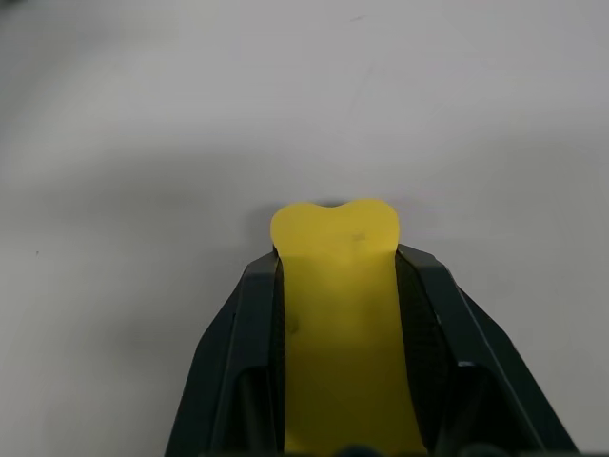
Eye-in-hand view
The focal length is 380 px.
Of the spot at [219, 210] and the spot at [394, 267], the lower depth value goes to the spot at [394, 267].
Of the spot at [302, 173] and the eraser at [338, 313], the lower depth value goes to the eraser at [338, 313].
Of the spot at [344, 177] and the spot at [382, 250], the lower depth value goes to the spot at [382, 250].
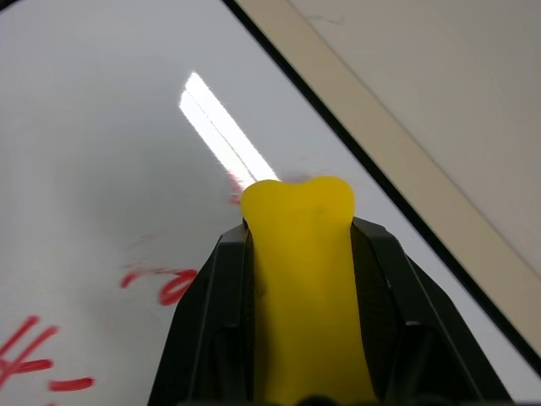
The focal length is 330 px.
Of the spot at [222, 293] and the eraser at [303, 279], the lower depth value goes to the spot at [222, 293].
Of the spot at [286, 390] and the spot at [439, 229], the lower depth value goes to the spot at [286, 390].
